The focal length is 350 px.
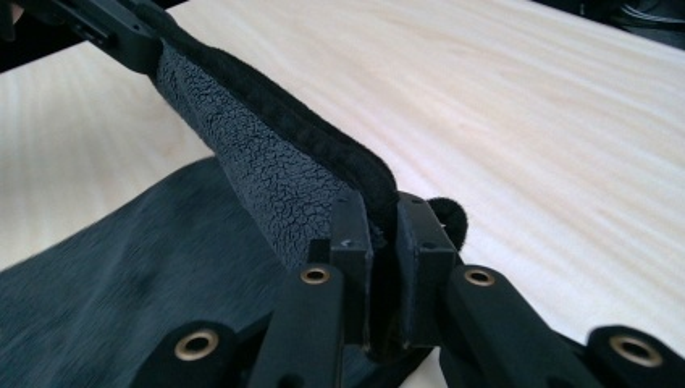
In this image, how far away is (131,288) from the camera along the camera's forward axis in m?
0.196

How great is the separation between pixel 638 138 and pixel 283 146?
238 mm

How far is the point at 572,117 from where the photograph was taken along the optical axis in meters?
0.241

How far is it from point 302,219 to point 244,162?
0.032 meters

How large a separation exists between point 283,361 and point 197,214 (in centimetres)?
18.8

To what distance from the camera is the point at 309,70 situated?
314 mm

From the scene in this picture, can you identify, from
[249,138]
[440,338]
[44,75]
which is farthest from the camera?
[44,75]

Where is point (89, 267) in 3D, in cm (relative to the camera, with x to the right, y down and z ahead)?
(-14.9, 4.4, 20.6)

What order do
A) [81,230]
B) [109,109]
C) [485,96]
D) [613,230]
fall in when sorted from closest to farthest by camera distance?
[613,230]
[81,230]
[485,96]
[109,109]

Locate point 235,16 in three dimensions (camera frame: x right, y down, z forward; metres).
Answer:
(-0.123, -0.203, 0.401)

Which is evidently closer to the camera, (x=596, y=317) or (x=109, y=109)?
(x=596, y=317)

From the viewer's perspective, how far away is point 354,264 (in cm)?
7.2

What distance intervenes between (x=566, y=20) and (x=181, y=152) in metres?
0.351

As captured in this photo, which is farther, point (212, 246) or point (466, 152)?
point (466, 152)

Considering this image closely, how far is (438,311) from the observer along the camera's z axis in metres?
0.072

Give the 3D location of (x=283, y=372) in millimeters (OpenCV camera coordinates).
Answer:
(-8, 24, 47)

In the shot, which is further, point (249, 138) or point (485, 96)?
point (485, 96)

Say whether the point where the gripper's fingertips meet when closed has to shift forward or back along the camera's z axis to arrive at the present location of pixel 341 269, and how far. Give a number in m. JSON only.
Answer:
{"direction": "back", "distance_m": 0.040}

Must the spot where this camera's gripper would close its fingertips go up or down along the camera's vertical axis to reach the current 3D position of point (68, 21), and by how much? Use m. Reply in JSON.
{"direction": "up", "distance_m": 0.082}

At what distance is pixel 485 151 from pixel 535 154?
3.1 cm

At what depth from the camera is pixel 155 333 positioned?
6.99 inches

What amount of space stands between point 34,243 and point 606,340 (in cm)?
30.3

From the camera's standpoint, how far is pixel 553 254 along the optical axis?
0.183 m

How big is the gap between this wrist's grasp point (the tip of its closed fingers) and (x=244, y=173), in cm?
4.3

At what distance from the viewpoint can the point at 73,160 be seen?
27.9cm

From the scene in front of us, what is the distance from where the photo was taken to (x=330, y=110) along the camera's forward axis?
0.276m

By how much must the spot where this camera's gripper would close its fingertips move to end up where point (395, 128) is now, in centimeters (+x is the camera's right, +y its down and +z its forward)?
(3.0, -5.4, 14.2)
